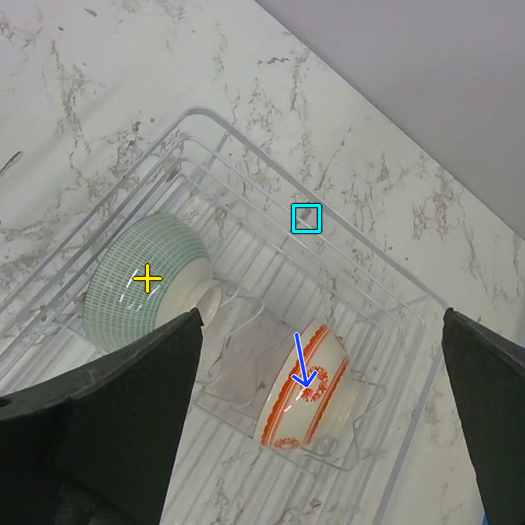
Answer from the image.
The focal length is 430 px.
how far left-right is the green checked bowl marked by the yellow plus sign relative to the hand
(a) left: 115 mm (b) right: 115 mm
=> a
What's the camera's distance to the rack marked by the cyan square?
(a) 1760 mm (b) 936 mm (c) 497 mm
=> c
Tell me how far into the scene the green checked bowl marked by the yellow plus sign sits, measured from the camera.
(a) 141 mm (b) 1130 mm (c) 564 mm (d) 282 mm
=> d
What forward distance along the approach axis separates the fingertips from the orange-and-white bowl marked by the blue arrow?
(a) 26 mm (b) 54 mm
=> b
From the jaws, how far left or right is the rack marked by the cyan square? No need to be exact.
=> left: 18 mm
